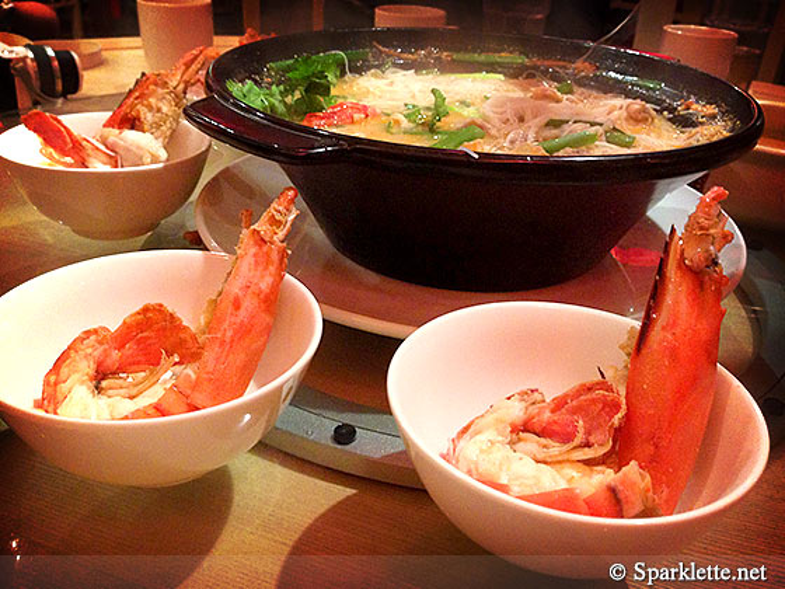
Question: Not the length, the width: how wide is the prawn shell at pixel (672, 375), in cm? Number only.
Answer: 2.9

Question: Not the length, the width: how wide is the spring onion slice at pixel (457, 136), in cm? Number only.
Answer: 0.8

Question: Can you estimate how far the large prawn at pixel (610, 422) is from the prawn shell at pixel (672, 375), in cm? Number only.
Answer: 2.7

